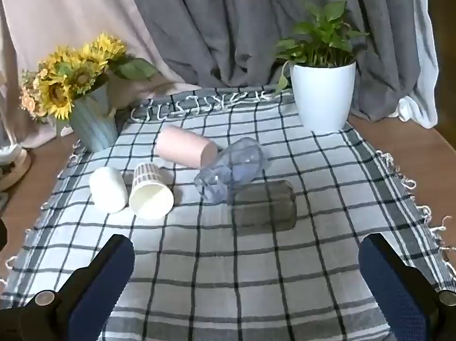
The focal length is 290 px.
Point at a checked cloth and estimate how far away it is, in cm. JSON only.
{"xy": [213, 302], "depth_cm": 33.1}
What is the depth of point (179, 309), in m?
0.327
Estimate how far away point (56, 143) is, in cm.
76.7
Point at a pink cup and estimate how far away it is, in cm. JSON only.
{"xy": [182, 147], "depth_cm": 54.0}
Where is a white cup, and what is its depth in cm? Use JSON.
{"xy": [153, 200], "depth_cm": 45.8}
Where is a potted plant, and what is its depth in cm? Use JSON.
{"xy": [319, 55], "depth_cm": 55.2}
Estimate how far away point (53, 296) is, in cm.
6.4
